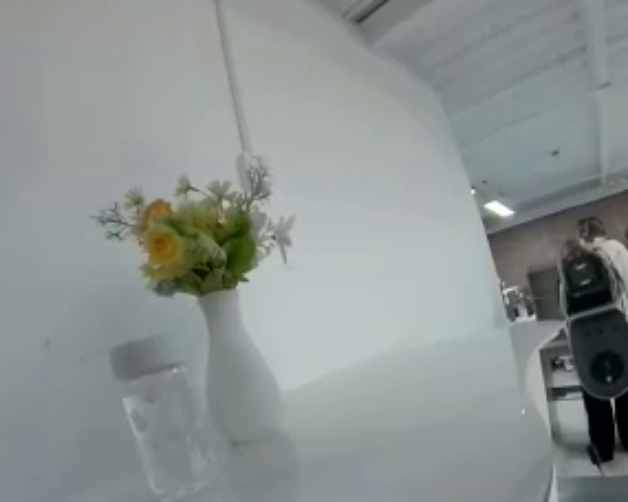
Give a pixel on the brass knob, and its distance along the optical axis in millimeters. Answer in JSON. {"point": null, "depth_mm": null}
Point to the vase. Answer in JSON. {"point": [236, 388]}
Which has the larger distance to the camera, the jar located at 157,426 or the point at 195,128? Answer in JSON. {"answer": "point at 195,128"}
